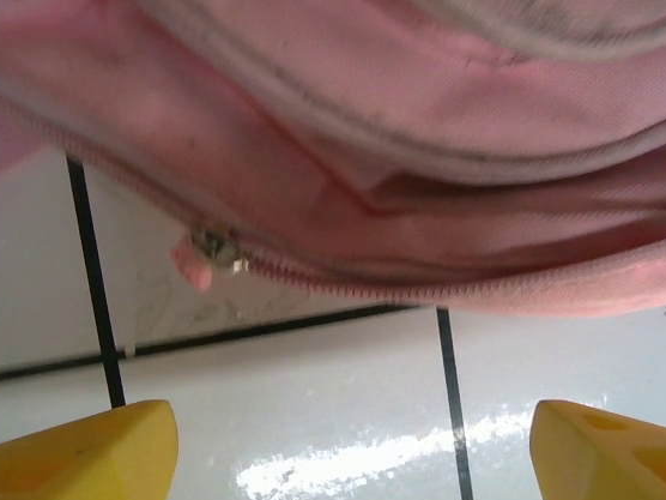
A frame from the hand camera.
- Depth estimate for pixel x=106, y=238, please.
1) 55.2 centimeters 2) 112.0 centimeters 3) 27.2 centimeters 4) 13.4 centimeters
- 4) 13.4 centimeters
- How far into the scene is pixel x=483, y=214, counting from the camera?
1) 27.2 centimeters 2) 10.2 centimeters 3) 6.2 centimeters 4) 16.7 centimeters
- 2) 10.2 centimeters
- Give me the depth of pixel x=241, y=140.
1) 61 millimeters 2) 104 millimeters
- 2) 104 millimeters
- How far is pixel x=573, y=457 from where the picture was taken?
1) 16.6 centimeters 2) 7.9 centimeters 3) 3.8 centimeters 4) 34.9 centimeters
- 2) 7.9 centimeters
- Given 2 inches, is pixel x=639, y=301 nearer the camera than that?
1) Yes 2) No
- 2) No
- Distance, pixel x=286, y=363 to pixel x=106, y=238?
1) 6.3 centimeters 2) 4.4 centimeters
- 1) 6.3 centimeters
